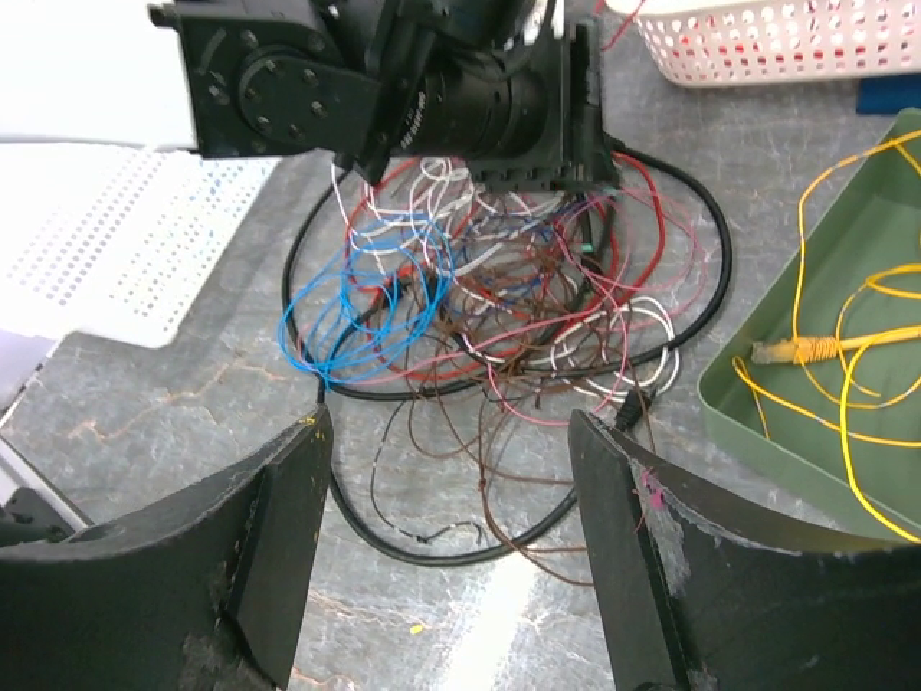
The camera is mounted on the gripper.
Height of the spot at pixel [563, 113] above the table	12.1 cm.
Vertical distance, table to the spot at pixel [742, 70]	3.7 cm.
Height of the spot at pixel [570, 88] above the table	12.5 cm.
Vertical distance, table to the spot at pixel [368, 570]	0.0 cm.
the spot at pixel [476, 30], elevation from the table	20.5 cm.
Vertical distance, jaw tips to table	21.0 cm.
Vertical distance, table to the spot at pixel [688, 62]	4.2 cm.
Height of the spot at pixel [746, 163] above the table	0.0 cm.
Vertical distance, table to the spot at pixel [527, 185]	8.7 cm.
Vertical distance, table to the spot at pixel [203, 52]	25.9 cm.
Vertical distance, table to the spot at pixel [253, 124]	23.0 cm.
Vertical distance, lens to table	33.9 cm.
